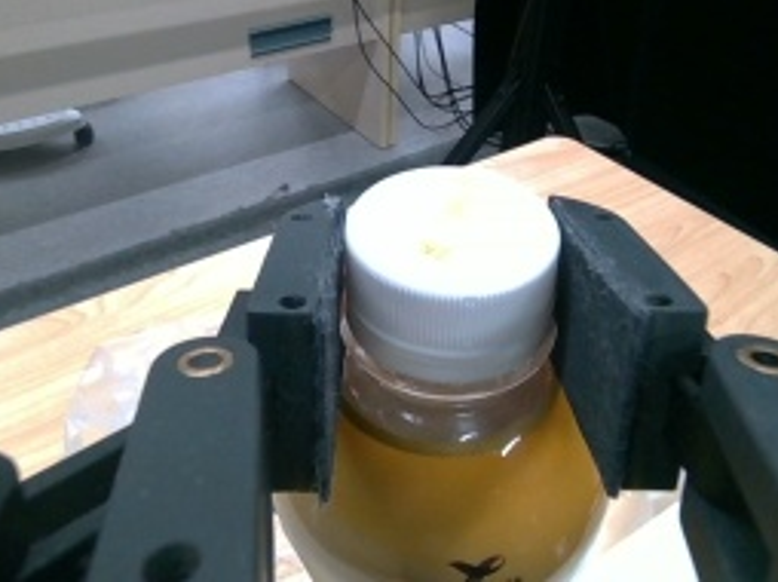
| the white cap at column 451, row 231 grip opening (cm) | 3 |
